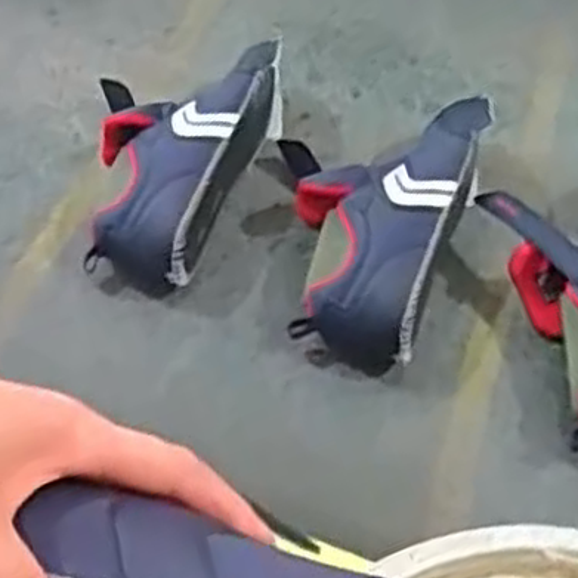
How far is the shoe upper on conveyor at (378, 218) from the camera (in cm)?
80.6
